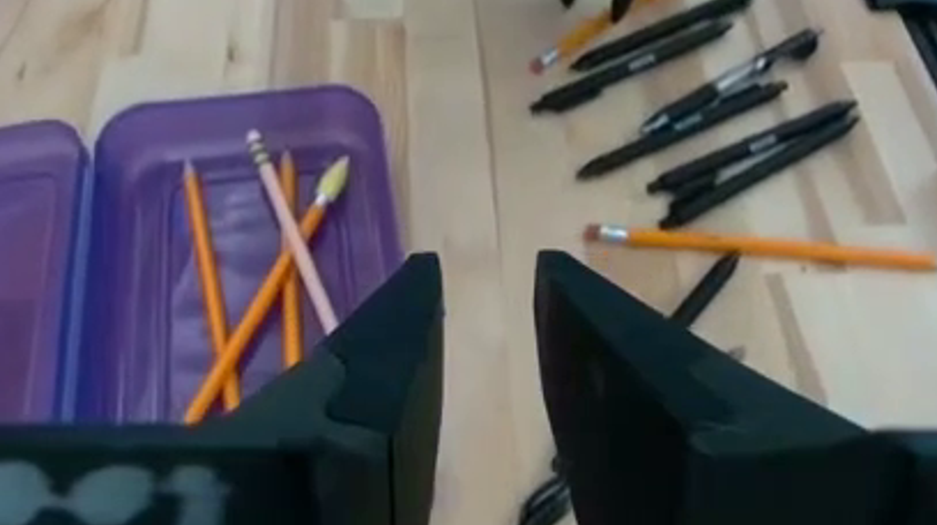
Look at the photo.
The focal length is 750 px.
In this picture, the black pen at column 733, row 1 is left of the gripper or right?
Right.
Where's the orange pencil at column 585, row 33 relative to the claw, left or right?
Right.
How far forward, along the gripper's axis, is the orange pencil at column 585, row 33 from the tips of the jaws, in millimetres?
~360mm.
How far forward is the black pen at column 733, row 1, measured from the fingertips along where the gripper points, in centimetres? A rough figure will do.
~38cm.
